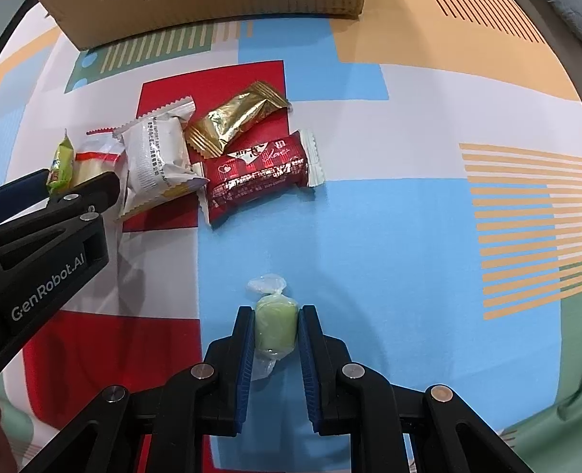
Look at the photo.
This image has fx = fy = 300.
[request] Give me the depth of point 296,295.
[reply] ~13.7 centimeters
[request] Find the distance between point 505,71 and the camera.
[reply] ~15.9 centimeters
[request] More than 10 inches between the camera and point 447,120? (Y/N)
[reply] N
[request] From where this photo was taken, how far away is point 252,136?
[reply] ~15.1 centimeters
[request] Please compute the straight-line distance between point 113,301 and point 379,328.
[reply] ~14.1 centimeters
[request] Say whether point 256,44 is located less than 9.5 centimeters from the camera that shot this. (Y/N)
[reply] N
